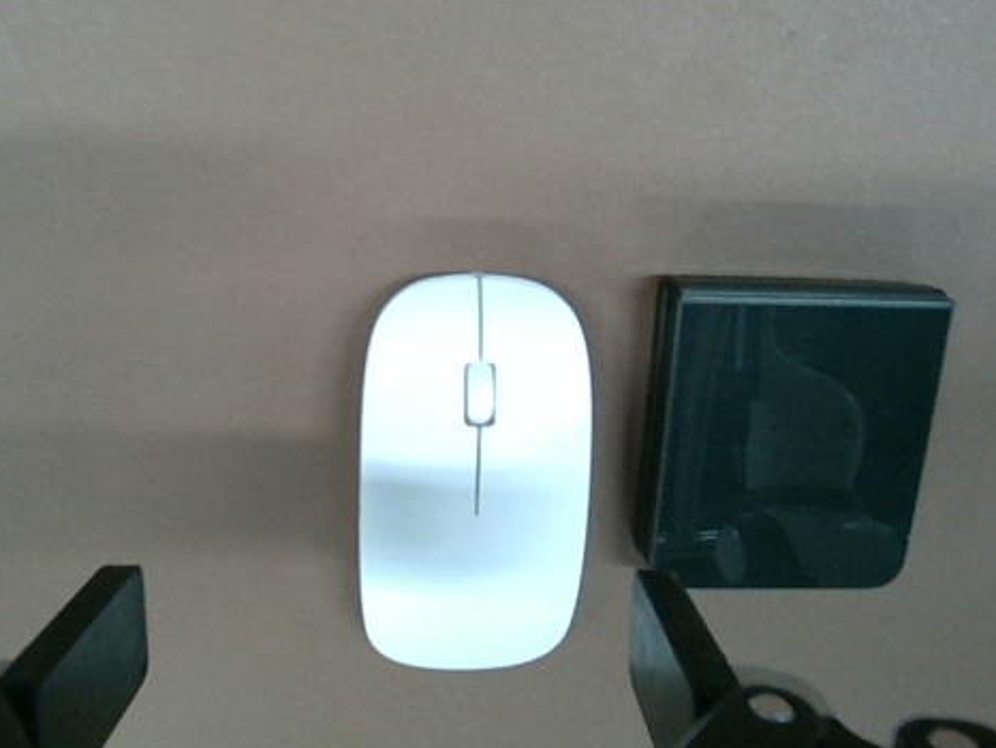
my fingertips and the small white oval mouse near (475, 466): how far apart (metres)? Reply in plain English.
The gap from the gripper tips to the small white oval mouse near (475, 466) is around 0.044 meters.
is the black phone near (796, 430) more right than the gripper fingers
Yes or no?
yes
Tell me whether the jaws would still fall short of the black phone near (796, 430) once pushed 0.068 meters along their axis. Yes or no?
no
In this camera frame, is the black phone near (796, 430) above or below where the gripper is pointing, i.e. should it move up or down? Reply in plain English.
In the wrist camera image, pointing straight at the black phone near (796, 430) requires the gripper to move up.
